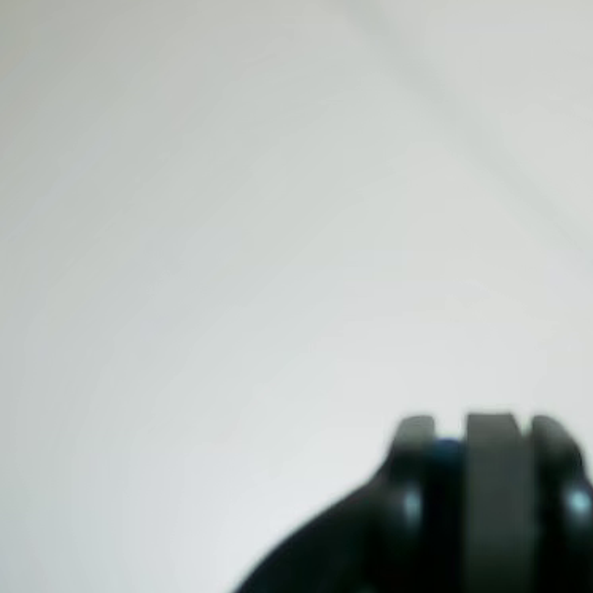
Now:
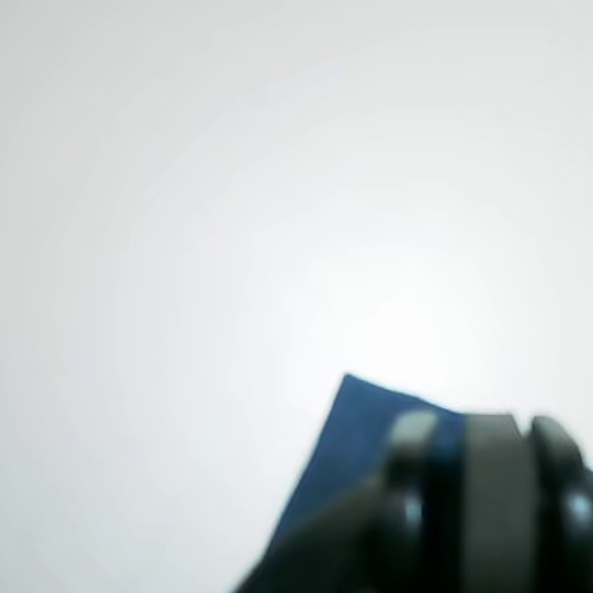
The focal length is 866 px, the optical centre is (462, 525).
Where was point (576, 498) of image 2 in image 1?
on the gripper
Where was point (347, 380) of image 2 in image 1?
out of view
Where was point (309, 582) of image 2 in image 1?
on the gripper
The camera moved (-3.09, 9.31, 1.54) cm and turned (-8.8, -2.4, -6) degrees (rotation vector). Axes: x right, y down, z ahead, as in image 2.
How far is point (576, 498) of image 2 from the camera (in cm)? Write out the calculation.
Match in image 1: it moves with the camera, so can't triangulate
Depth ≈ 10.3 cm
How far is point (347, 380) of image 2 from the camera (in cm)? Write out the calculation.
Match in image 1: out of view, so can't triangulate
Depth ≈ 18.0 cm
